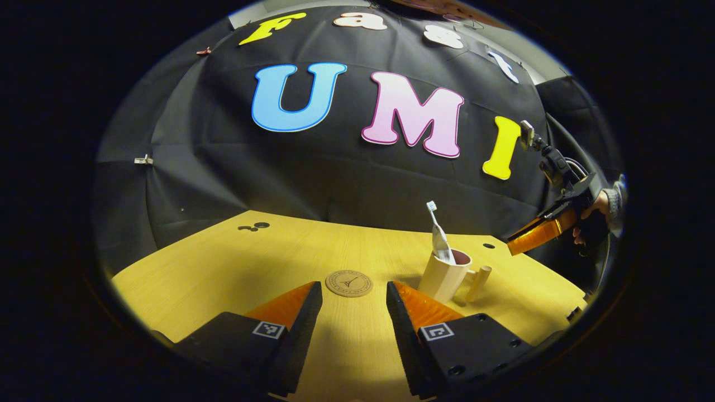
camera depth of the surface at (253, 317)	7.5 cm
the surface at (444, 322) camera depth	6.8 cm
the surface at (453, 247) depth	55.0 cm
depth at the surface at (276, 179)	59.5 cm
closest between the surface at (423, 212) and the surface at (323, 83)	the surface at (323, 83)
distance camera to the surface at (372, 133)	52.6 cm
